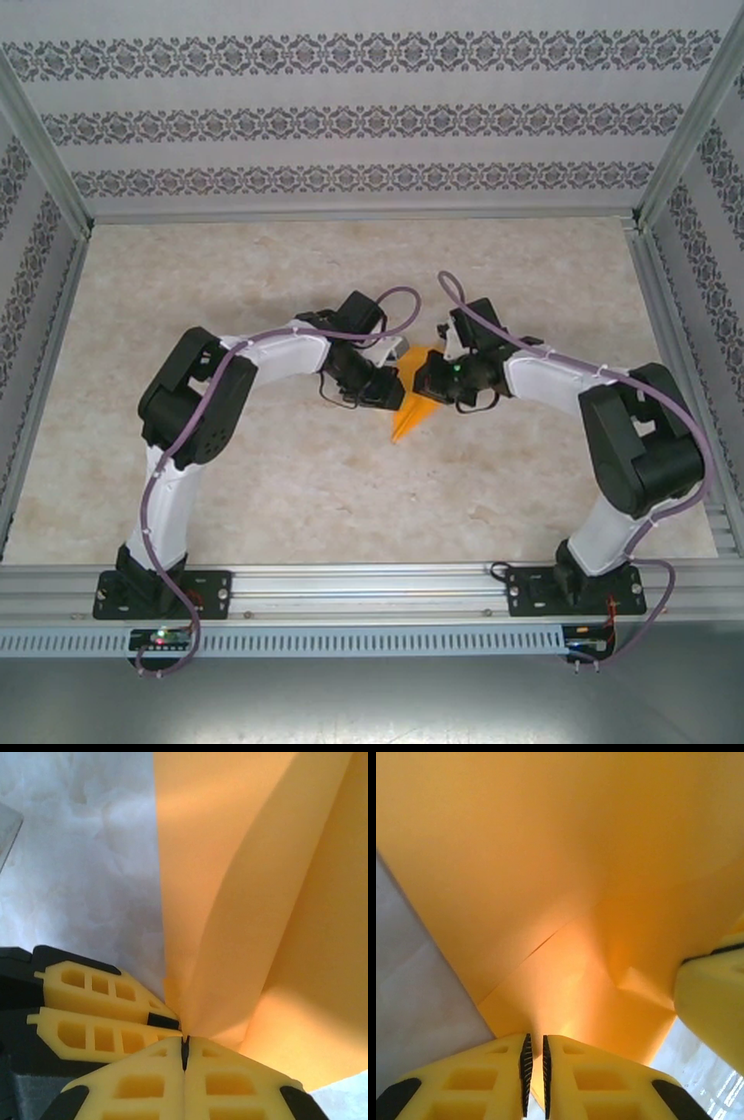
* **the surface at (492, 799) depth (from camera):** 68 millimetres
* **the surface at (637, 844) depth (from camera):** 101 millimetres
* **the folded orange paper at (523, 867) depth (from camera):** 77 millimetres
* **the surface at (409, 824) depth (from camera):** 58 millimetres
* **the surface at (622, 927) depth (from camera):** 102 millimetres
